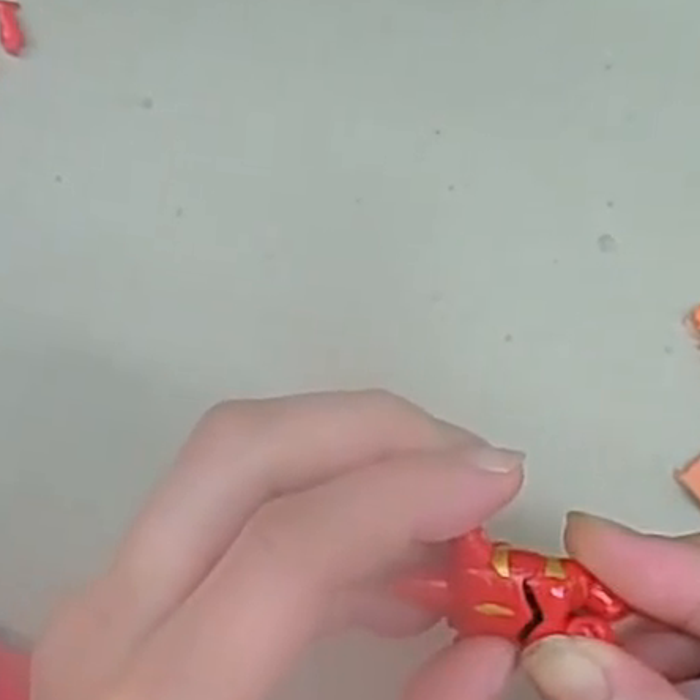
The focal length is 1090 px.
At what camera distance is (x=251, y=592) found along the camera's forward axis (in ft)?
0.548

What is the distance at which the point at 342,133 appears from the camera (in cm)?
34.2

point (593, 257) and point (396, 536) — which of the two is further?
point (593, 257)

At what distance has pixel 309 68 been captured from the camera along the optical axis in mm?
347

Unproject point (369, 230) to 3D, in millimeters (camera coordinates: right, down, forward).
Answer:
(5, -36, 335)

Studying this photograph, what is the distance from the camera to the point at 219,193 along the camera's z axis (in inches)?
13.43

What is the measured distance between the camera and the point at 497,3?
1.153 ft

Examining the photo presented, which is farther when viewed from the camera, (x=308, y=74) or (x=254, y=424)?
(x=308, y=74)

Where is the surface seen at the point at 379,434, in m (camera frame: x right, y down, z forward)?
(0.005, 0.015, 0.189)

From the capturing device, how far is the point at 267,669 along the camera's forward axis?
16.5 cm

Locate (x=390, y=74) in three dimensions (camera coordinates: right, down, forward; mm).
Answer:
(12, -84, 346)

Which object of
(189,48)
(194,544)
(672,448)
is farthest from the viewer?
(189,48)

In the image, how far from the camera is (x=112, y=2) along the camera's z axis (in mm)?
358

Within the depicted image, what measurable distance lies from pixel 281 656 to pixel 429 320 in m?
0.176

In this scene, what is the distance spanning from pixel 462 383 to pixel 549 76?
0.100 m

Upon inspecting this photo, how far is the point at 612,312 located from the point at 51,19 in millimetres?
201

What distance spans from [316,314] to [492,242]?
57 mm

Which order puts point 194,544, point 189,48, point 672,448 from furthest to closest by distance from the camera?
1. point 189,48
2. point 672,448
3. point 194,544

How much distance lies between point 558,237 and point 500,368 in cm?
4.4

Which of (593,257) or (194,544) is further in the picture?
(593,257)

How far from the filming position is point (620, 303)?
1.091 ft

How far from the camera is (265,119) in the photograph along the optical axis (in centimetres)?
34.5
